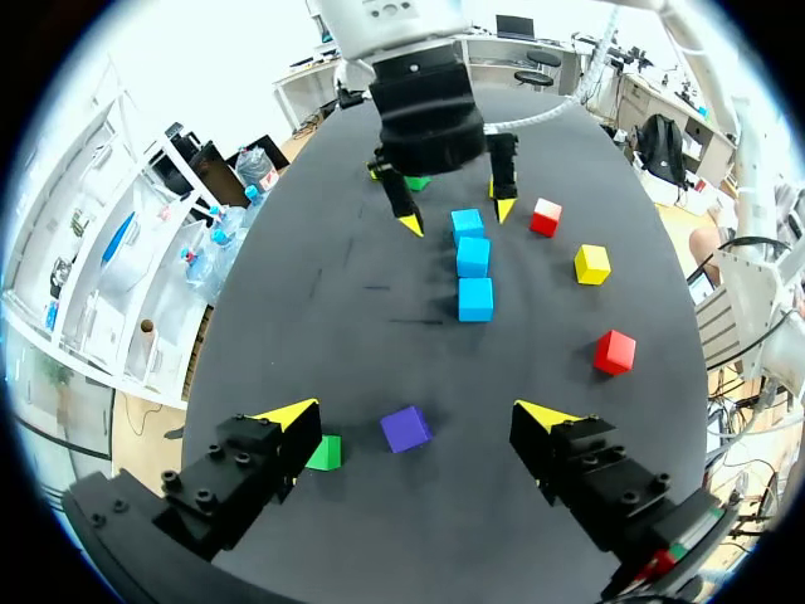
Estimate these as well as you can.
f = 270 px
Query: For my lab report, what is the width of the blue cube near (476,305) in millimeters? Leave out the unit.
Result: 29
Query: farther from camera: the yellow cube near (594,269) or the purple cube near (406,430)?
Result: yellow cube
